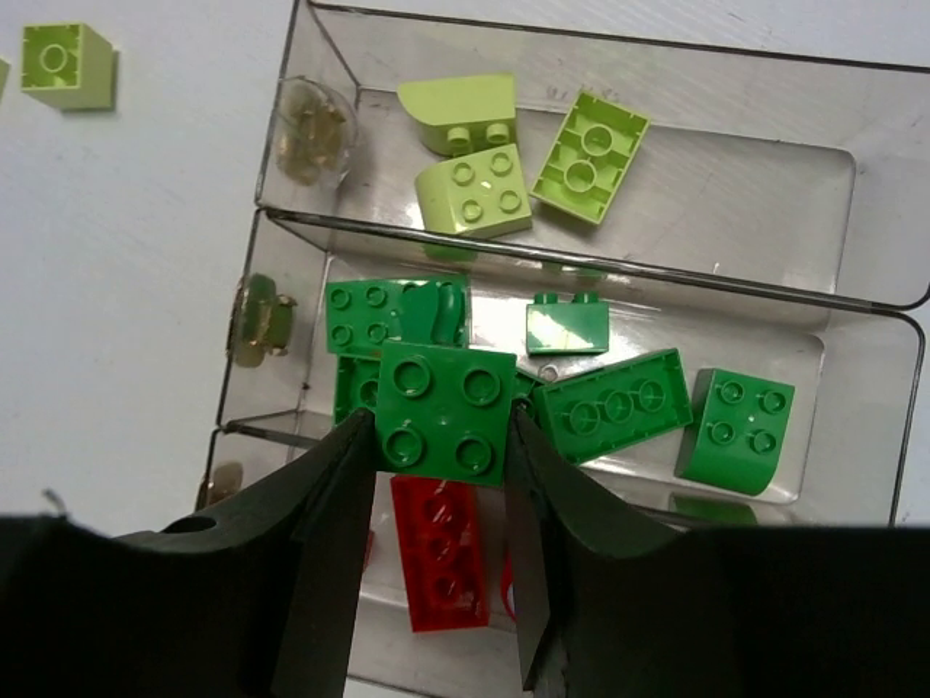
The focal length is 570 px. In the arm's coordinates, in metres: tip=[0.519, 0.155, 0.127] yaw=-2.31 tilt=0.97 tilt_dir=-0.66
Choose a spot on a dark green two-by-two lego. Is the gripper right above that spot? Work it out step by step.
Dark green two-by-two lego: pixel (443, 415)
Spot straight below the gripper: (441, 420)
Error right in the image: about 0.002 m
Error up in the image: about 0.002 m
Image right, in the arm's axes = (cos(yaw), sin(yaw)) = (cos(-2.31), sin(-2.31)) = (-0.674, -0.739)
Image up, in the arm's axes = (-sin(yaw), cos(yaw)) = (0.739, -0.674)
Move = error right * image right + error up * image up = 0.002 * (-0.674, -0.739) + 0.002 * (0.739, -0.674) = (0.000, -0.003) m
Target = tip + move = (0.519, 0.155) + (0.000, -0.003) = (0.519, 0.152) m
Distance to move = sqrt(0.000^2 + (-0.003)^2) = 0.003 m
Lined up (within 0.02 m)? 0.003 < 0.02, so yes
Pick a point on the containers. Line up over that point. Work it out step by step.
Containers: pixel (872, 313)
Spot straight below the gripper: (441, 420)
Error right in the image: about 0.133 m
Error up in the image: about 0.034 m
Image right, in the arm's axes = (cos(yaw), sin(yaw)) = (cos(-2.31), sin(-2.31)) = (-0.674, -0.739)
Image up, in the arm's axes = (-sin(yaw), cos(yaw)) = (0.739, -0.674)
Move = error right * image right + error up * image up = 0.133 * (-0.674, -0.739) + 0.034 * (0.739, -0.674) = (-0.065, -0.121) m
Target = tip + move = (0.519, 0.155) + (-0.065, -0.121) = (0.454, 0.034) m
Distance to move = sqrt((-0.065)^2 + (-0.121)^2) = 0.137 m
Lined up to begin with (within 0.02 m)? 0.137 >= 0.02, so no
